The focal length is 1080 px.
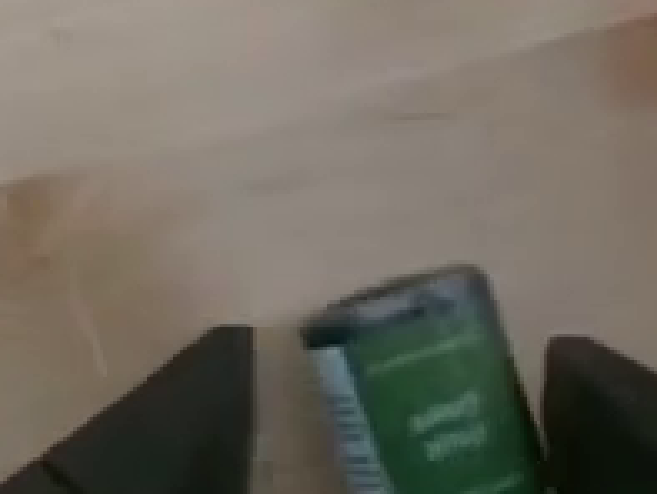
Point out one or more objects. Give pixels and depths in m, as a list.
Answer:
- green-labelled dropper bottle [448,482]: 0.091 m

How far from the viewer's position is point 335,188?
10.9 cm

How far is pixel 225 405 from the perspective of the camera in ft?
0.290

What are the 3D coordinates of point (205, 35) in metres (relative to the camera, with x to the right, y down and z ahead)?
(-0.012, -0.021, 0.106)

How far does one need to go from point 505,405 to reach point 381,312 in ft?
0.045

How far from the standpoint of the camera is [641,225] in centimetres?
11.8

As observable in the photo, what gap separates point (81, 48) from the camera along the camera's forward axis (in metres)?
0.103

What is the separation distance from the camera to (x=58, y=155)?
4.02 inches

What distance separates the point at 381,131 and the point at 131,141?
0.025m

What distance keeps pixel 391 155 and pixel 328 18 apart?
0.015m

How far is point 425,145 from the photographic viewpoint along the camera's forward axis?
112mm

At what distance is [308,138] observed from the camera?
108 millimetres

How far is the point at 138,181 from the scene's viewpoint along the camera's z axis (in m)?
0.104

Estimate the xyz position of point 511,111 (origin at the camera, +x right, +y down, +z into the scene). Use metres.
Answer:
(0.019, -0.014, 0.114)
